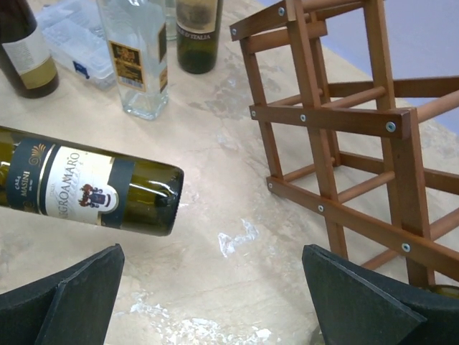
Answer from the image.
[request] Would getting the wine bottle at 198,21 to the label at 67,183 involve moving it closer to the camera or farther from the camera?
[reply] closer
[request] Assuming the gripper stays put, which way should the wine bottle at 198,21 be moved to align with it? Answer left or right.
[reply] right
[request] Would the label at 67,183 need to be nudged right or left to be horizontally centred in the image?
[reply] right
[request] From what you can see on screen, is the label at 67,183 up or down from the wine bottle at 198,21?
[reply] down
